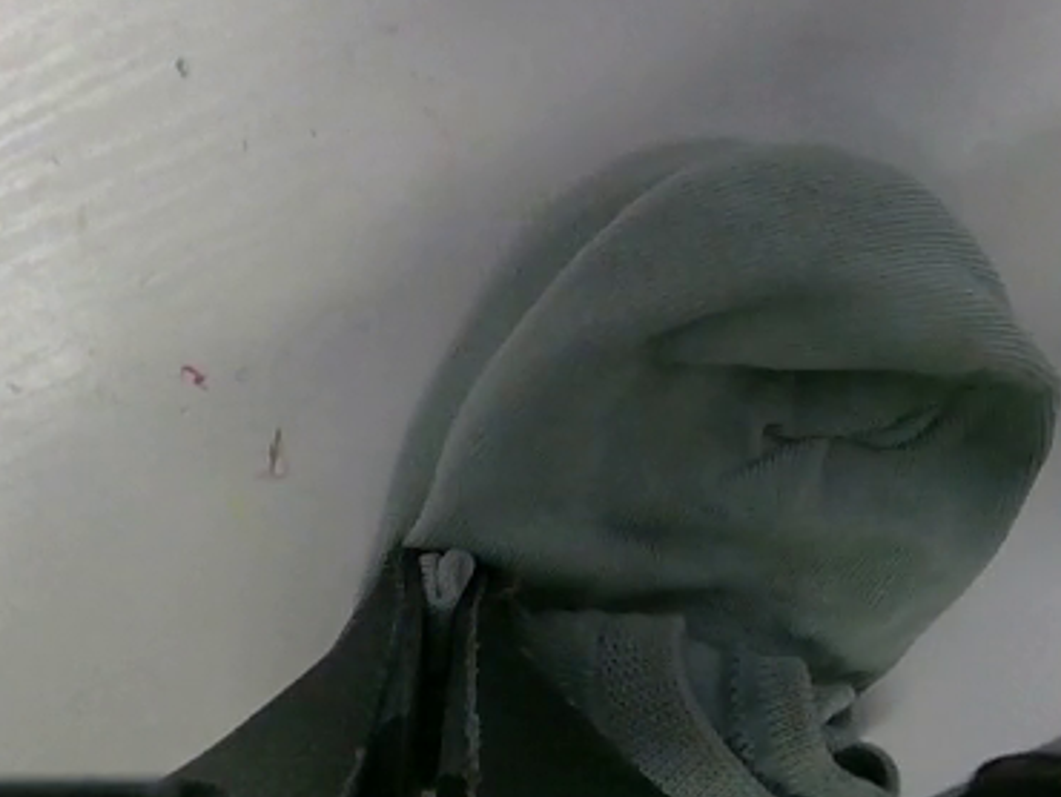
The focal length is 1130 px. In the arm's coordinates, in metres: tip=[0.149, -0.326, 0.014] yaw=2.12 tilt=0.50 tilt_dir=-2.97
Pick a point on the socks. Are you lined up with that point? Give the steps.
Socks: pixel (732, 437)
Where the gripper would land: (444, 560)
Error right in the image ≈ 0.037 m
Error up in the image ≈ 0.020 m
Image right, in the arm's axes = (cos(yaw), sin(yaw)) = (cos(2.12), sin(2.12)) = (-0.522, 0.853)
Image up, in the arm's axes = (-sin(yaw), cos(yaw)) = (-0.853, -0.522)
Move = error right × image right + error up × image up = 0.037 × (-0.522, 0.853) + 0.020 × (-0.853, -0.522) = (-0.036, 0.021) m
New position = tip + move = (0.149, -0.326) + (-0.036, 0.021) = (0.113, -0.305) m
Length of the move = √((-0.036)² + 0.021²) = 0.042 m
Lined up (within 0.02 m)? 0.042 ≥ 0.02, so no
